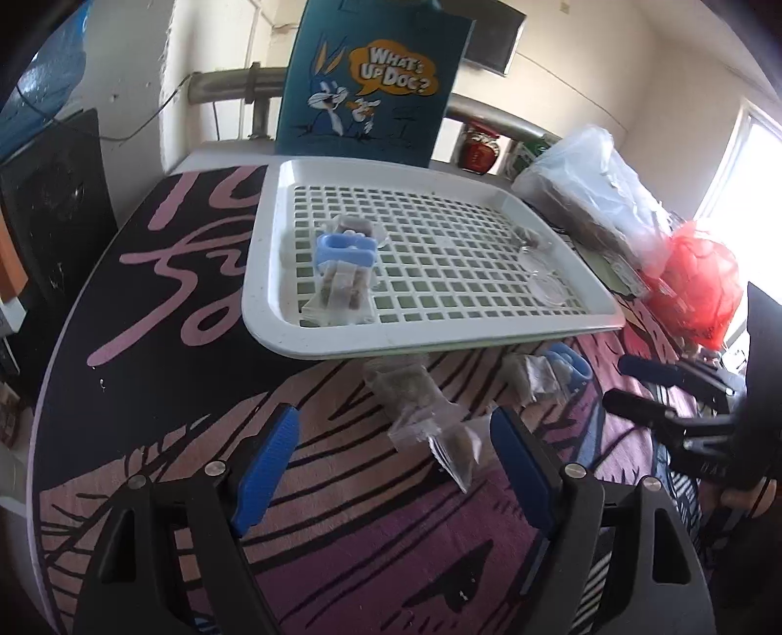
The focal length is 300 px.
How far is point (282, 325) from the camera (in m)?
0.129
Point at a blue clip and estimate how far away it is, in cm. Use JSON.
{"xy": [357, 250], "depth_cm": 18.7}
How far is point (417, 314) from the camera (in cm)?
19.0
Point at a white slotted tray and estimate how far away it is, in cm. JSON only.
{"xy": [452, 283], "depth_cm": 22.3}
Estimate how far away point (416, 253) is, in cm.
24.0
